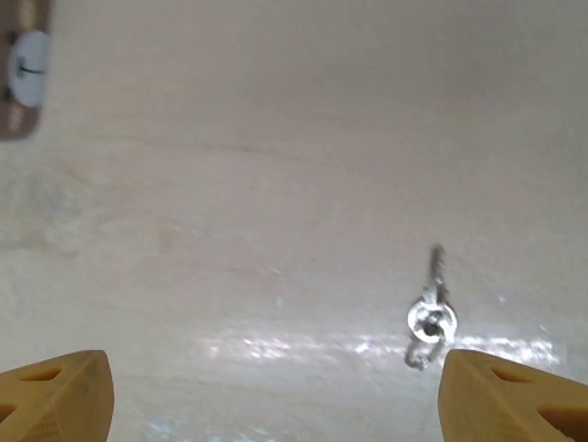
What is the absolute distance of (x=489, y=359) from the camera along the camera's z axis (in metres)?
0.089

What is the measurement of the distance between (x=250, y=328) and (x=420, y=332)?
60 millimetres

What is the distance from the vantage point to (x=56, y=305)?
8.53 inches

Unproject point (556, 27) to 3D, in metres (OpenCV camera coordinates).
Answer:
(0.070, -0.051, 0.133)

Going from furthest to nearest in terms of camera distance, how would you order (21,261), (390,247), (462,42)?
(21,261) → (390,247) → (462,42)

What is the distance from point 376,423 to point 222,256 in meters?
0.079

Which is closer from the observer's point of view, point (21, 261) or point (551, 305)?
point (551, 305)

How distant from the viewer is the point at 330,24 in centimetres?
15.1

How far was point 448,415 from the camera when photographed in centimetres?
9.4

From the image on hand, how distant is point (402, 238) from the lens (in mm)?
160

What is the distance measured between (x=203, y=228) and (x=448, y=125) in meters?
0.091

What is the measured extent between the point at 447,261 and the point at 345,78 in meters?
0.064

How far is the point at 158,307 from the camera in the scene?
0.198 metres

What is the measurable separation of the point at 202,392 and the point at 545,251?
5.28 inches

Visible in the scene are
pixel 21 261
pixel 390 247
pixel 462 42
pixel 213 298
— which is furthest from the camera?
pixel 21 261

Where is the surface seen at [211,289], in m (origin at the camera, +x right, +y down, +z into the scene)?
(-0.031, 0.025, 0.188)

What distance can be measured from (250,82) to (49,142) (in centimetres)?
9.3

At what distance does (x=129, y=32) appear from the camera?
0.174m

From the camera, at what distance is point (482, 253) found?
15.3 centimetres

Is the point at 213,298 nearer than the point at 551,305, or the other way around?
the point at 551,305

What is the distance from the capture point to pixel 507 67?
0.139m

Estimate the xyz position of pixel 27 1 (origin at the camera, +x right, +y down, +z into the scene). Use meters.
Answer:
(-0.096, -0.079, 0.172)

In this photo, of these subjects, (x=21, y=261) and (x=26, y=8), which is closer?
(x=26, y=8)
